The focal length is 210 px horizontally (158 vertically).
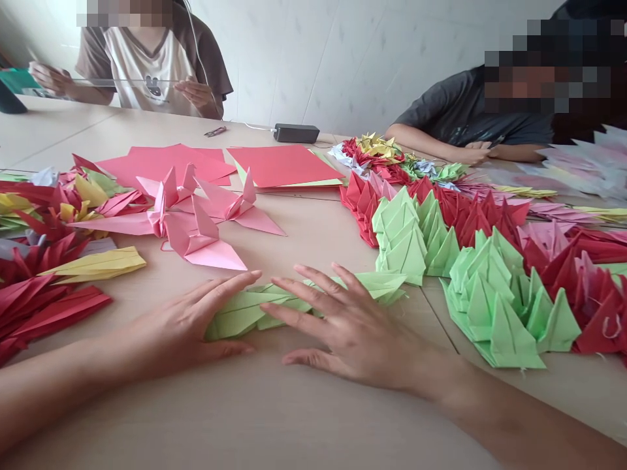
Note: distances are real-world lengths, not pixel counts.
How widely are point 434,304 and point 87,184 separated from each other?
1.858ft

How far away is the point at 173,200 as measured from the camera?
28.9cm

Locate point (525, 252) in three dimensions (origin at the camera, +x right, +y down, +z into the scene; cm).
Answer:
(31.4, 3.7, 39.4)

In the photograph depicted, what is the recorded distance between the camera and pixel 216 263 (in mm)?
224

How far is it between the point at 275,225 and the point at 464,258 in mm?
276

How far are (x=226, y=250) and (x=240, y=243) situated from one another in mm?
59

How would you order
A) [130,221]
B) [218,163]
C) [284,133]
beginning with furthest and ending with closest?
1. [284,133]
2. [218,163]
3. [130,221]

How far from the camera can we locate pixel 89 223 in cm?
20.1

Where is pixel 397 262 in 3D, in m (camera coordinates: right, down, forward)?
(0.117, 0.054, 0.334)

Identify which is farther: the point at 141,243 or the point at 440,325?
the point at 440,325

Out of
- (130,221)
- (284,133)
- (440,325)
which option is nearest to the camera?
(130,221)

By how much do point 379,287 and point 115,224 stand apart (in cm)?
35.2

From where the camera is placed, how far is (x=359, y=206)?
407 mm

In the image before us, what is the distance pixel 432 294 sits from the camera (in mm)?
337

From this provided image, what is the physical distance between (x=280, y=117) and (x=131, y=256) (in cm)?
175.0

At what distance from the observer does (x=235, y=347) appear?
0.583ft

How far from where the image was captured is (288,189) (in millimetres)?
441

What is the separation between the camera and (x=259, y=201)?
0.394 meters

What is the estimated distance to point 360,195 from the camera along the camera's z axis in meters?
0.420

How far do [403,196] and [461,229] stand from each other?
12.7 centimetres

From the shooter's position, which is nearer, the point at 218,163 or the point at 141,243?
the point at 141,243

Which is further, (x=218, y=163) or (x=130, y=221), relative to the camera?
(x=218, y=163)

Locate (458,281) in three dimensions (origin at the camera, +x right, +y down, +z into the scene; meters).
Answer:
(0.187, 0.084, 0.326)
